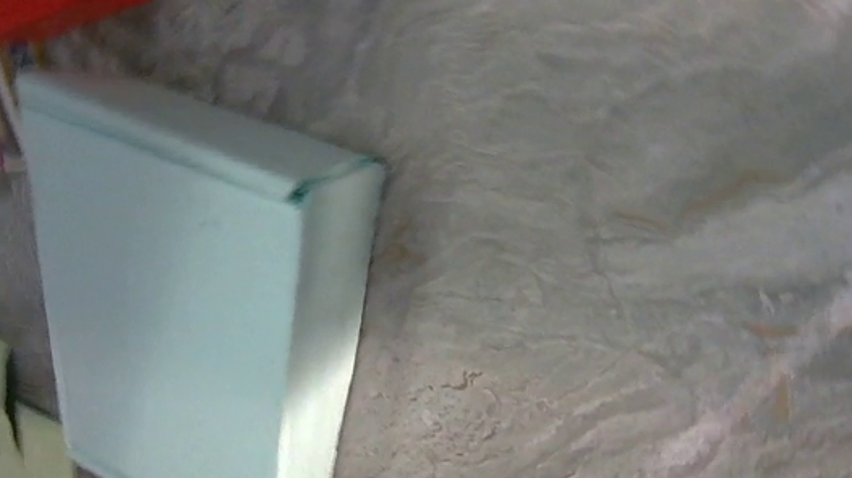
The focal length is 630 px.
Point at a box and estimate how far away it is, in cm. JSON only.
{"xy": [206, 232], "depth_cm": 17.6}
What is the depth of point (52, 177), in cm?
19.4
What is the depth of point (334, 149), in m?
0.189
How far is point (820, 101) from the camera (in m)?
0.140
